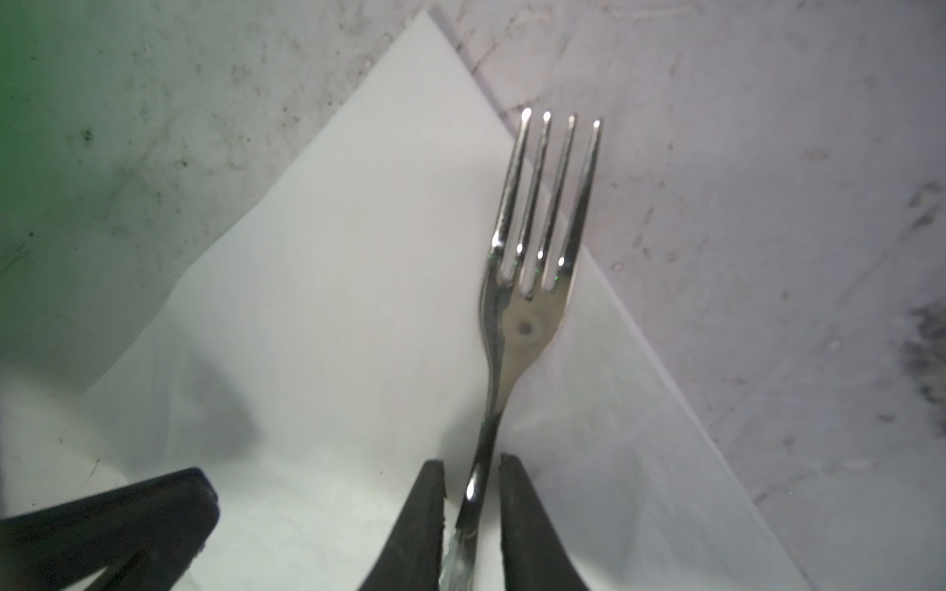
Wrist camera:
> how far from the silver fork are the gripper tips right now
Around 0.047 meters.
